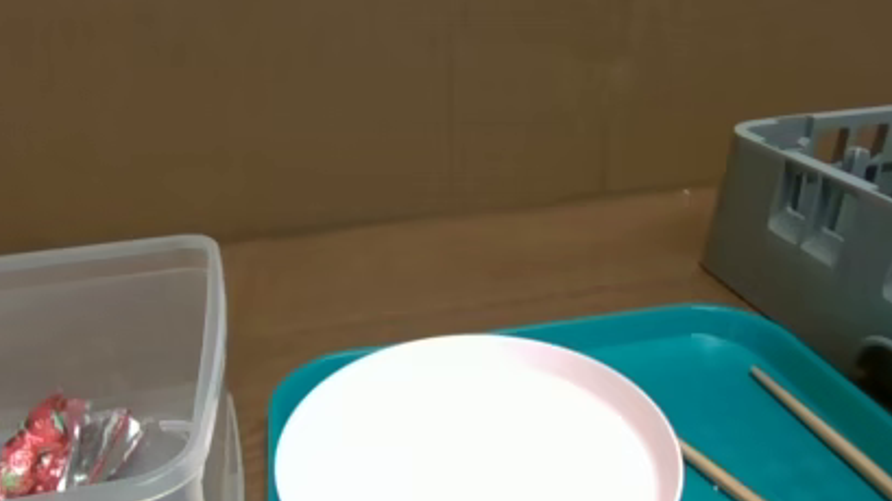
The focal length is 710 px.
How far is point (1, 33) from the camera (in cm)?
50.0
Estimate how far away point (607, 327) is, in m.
0.433
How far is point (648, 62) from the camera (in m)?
0.598
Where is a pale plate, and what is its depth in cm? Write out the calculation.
Position in the image: (478, 471)
Edge pixels: (275, 477), (681, 477)
Apparent size = 681 - 275 = 406 px
Real size ≈ 17.9 cm
Distance = focal length × real size / apparent size = 710 × 17.9 / 406 = 31.3 cm
